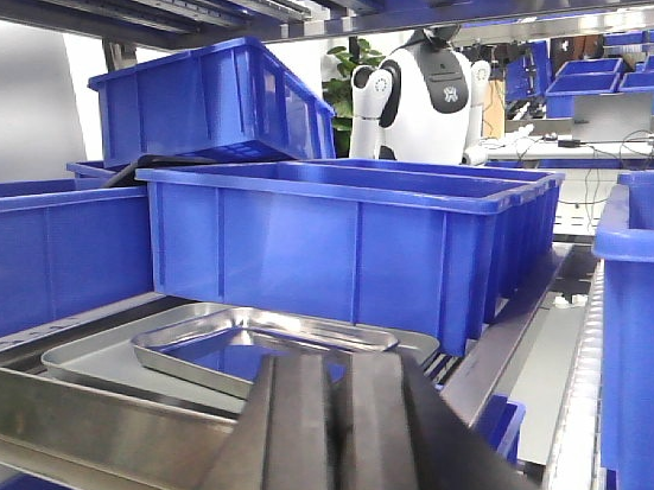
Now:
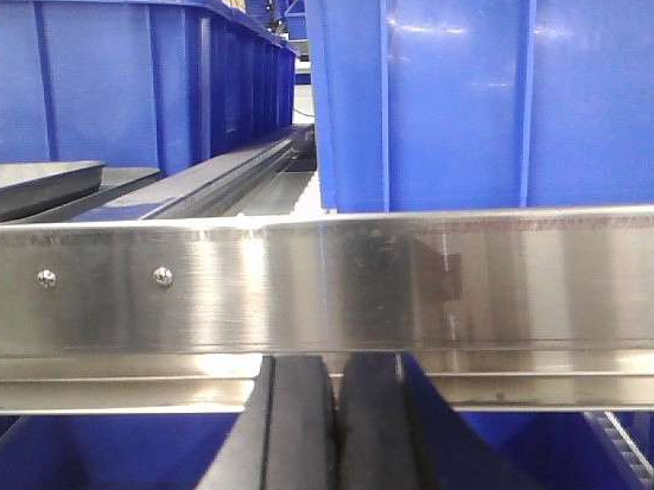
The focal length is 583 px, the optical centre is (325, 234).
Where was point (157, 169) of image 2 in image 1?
[437, 339]
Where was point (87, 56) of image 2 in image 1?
[392, 242]
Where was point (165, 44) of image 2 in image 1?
[456, 238]
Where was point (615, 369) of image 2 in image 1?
out of view
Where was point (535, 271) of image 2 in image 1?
out of view
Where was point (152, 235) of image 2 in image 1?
hidden
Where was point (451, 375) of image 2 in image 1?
out of view
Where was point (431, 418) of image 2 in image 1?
on the gripper
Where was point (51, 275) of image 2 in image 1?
out of view
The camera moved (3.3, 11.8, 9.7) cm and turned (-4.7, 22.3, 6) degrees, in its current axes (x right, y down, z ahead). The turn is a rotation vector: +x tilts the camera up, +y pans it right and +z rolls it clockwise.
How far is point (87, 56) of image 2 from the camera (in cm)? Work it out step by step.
Match in image 1: (392, 242)
Lens distortion: small
With the camera's turn undone = (392, 242) rotated by (4.7, -22.3, -6) degrees = (159, 198)
Shift in y = 198 - 56 = 142 px
Pixels from centre = 198 - 234 = -36 px
Depth = (focal length * move down - pixels from centre * move ahead) / shift = (583 * 11.8 - (-36) * 9.7) / 142 = (6879.4 - (-349.2)) / 142 = 7228.6 / 142 = 50.9 cm
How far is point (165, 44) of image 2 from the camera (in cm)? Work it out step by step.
Match in image 1: (456, 238)
Lens distortion: small
With the camera's turn undone = (456, 238) rotated by (4.7, -22.3, -6) degrees = (224, 188)
Shift in y = 188 - 44 = 144 px
Pixels from centre = 188 - 234 = -46 px
Depth = (focal length * move down - pixels from centre * move ahead) / shift = (583 * 11.8 - (-46) * 9.7) / 144 = (6879.4 - (-446.2)) / 144 = 7325.6 / 144 = 50.9 cm
